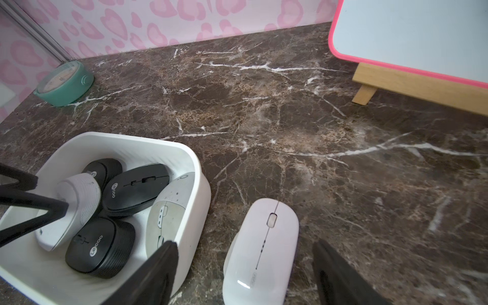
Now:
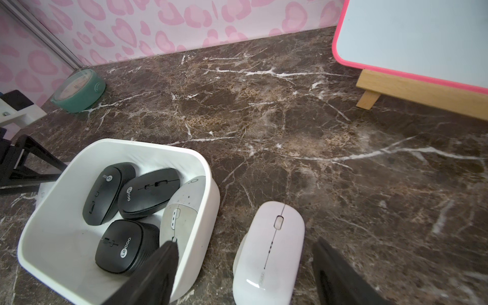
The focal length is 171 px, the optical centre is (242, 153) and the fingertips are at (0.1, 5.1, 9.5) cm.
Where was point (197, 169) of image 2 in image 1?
[187, 164]
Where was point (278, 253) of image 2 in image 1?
[271, 252]
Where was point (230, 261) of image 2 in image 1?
[221, 261]
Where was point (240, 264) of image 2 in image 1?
[230, 264]
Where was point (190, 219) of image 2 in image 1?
[178, 217]
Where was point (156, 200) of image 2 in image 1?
[143, 197]
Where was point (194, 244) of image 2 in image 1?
[181, 243]
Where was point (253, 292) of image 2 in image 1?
[244, 294]
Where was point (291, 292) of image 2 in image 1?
[284, 293]
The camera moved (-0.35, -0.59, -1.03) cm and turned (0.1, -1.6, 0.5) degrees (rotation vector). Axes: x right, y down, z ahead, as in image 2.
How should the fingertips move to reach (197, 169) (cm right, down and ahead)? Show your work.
Same point in image 1: (187, 164)
Lens distortion: small
With the camera's turn undone = (187, 164) rotated by (-0.1, 1.6, -0.5) degrees = (192, 165)
Parallax in x = 192 - 197 = -5 px, too small to triangulate
Estimated depth ≈ 24.1 cm
Right of the camera ≈ -6.3 cm
Down from the camera ≈ 2.1 cm
Offset = (right, down, depth) - fingertips = (-6.3, 2.1, 24.1) - (0.1, 5.1, 9.5) = (-6.4, -3.0, 14.6) cm
If I closed now, would that point be between the fingertips? no
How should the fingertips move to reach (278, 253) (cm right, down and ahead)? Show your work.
Same point in image 1: (271, 252)
Lens distortion: small
With the camera's turn undone = (271, 252) rotated by (-0.1, 1.6, -0.5) degrees = (277, 253)
Parallax in x = 277 - 278 = -1 px, too small to triangulate
Estimated depth ≈ 16.9 cm
Right of the camera ≈ 3.6 cm
Down from the camera ≈ 9.3 cm
Offset = (right, down, depth) - fingertips = (3.6, 9.3, 16.9) - (0.1, 5.1, 9.5) = (3.5, 4.2, 7.4) cm
If I closed now, would that point be between the fingertips? no
